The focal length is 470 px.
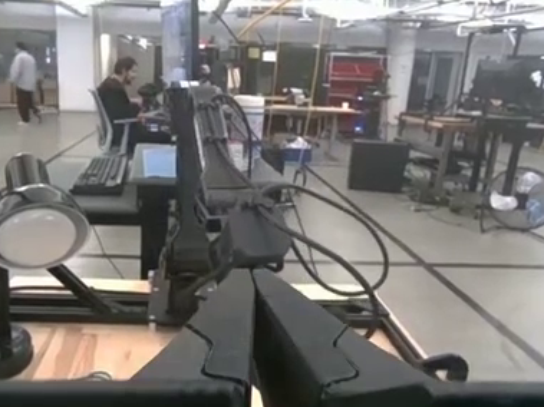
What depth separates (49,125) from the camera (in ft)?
13.766

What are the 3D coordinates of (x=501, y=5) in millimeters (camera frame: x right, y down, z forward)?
(2197, -1927, 4853)

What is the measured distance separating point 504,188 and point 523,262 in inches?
38.96

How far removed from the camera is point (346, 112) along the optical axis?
490.1 cm

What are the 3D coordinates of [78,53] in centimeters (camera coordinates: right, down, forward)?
(-193.5, -150.4, 444.9)

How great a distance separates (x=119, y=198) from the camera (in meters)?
1.288

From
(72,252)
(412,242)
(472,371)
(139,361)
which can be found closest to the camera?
(72,252)

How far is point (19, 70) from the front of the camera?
4.099 meters

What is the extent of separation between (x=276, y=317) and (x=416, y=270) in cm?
347.2

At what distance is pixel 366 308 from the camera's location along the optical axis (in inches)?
36.15

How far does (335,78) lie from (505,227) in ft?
6.872

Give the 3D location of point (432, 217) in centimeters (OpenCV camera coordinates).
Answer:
(148.5, 12.9, 462.3)

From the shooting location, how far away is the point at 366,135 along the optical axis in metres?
4.995

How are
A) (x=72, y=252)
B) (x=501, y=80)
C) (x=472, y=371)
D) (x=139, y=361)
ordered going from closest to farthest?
(x=72, y=252) < (x=139, y=361) < (x=472, y=371) < (x=501, y=80)

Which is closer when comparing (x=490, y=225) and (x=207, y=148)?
(x=207, y=148)

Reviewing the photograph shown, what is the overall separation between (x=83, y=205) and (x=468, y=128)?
4324 mm

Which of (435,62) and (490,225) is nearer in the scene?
(490,225)

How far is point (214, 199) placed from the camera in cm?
55.0

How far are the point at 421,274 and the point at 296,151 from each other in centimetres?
189.7

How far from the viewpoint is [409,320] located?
270.5cm

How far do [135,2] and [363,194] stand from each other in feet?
9.976

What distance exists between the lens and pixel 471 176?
4.733 meters

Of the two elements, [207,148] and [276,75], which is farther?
[276,75]
